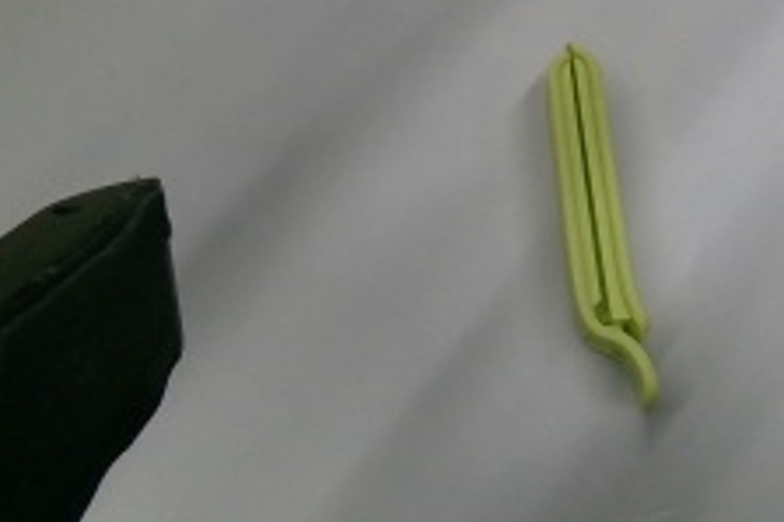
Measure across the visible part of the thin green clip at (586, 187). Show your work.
Actual size ~ 5.8 cm
Edge pixels: (561, 55), (621, 361)
Apparent size = sqrt((621 - 561)**2 + (361 - 55)**2) = 312 px
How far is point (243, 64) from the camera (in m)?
0.162
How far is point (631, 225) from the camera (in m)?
0.145
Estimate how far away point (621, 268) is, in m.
0.131
